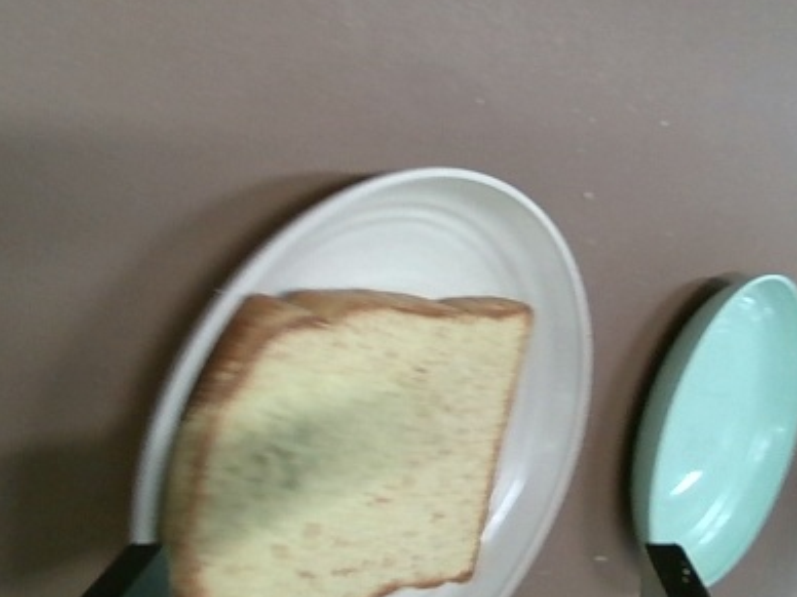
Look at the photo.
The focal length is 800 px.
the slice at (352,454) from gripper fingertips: 10.6 cm
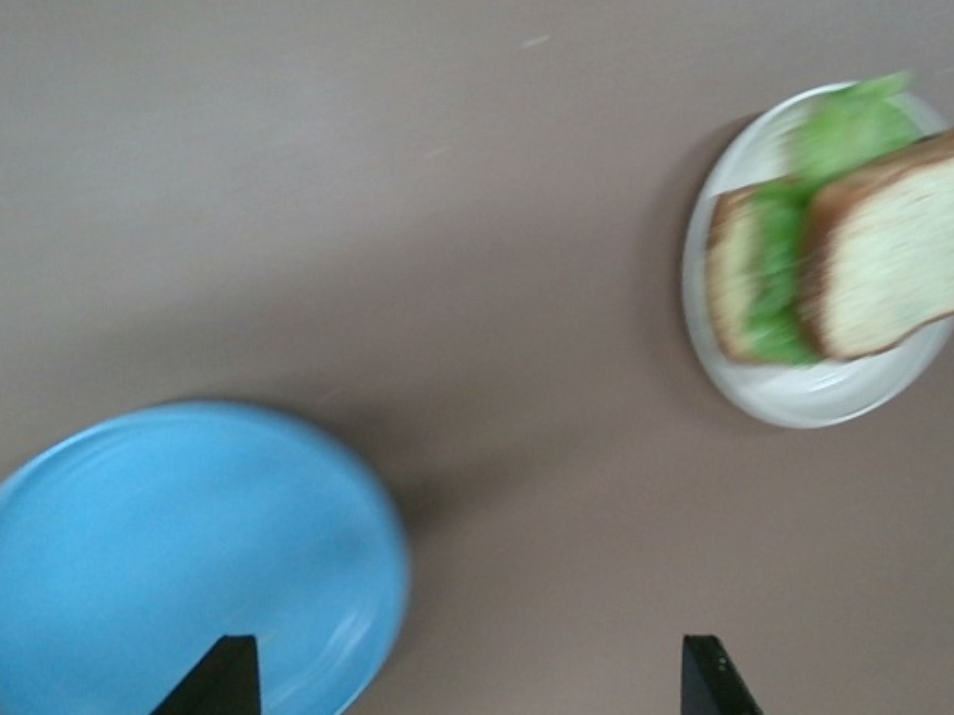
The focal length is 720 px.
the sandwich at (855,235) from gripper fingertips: 29.9 cm
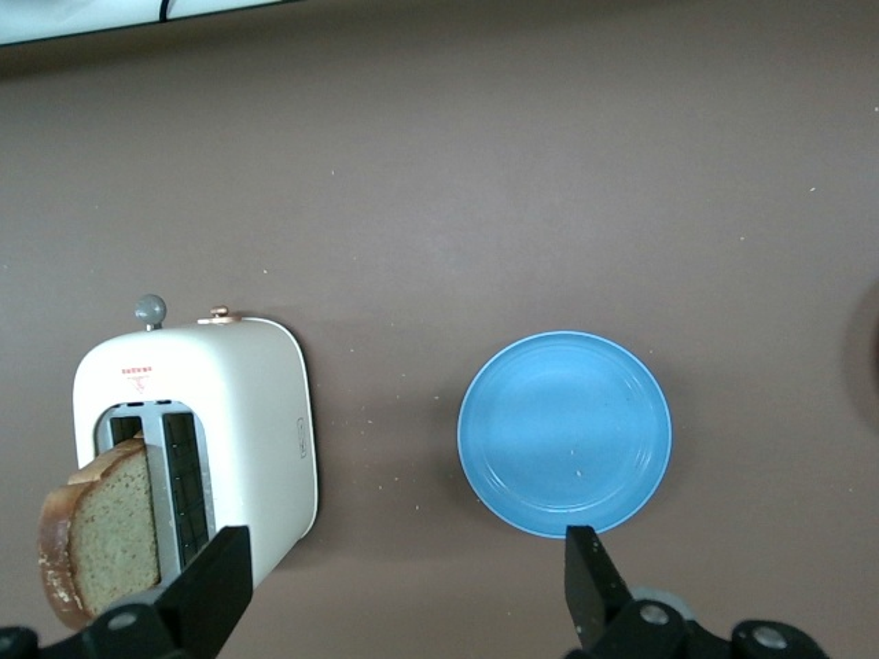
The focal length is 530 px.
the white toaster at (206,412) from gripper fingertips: 27.5 cm
